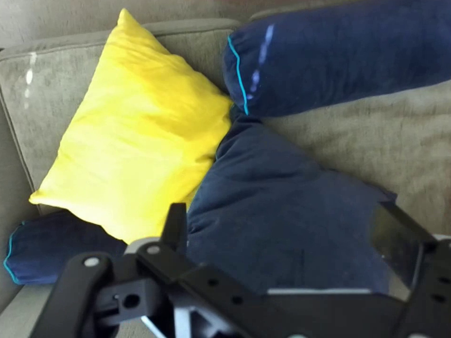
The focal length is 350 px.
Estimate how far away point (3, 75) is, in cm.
77.7
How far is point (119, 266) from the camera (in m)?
0.114
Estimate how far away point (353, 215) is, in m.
0.591
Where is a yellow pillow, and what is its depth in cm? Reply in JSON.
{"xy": [148, 129], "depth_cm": 62.1}
